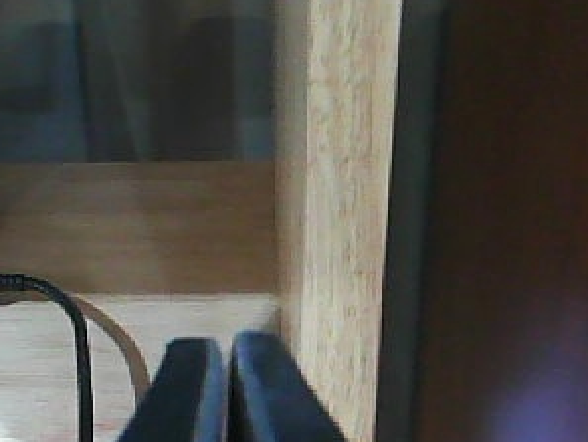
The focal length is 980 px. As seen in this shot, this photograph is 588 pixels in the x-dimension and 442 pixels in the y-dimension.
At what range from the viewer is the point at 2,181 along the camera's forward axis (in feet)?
1.694

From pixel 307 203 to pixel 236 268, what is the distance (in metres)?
0.224

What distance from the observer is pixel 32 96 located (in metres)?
0.589

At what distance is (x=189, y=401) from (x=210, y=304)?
0.339m

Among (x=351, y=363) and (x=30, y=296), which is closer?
(x=351, y=363)

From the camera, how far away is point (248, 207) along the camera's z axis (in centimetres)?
50.7

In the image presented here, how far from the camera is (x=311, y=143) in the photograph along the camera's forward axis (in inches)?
9.03

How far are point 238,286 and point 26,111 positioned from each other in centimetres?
22.7

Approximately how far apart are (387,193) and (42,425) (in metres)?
0.191

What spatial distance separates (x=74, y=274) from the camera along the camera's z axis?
447 millimetres

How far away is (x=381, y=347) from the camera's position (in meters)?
0.273

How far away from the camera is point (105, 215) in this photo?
0.494 metres

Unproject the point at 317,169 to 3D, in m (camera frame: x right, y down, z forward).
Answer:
(0.006, -0.012, 0.232)

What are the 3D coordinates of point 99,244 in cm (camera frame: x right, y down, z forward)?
(-9.4, 1.2, 46.9)

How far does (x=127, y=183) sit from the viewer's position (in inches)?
20.78

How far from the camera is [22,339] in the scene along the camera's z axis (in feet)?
1.328

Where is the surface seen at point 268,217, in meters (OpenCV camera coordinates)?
(-0.013, -0.002, 0.498)

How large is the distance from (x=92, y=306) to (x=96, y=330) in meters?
0.017

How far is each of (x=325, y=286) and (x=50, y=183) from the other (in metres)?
0.307
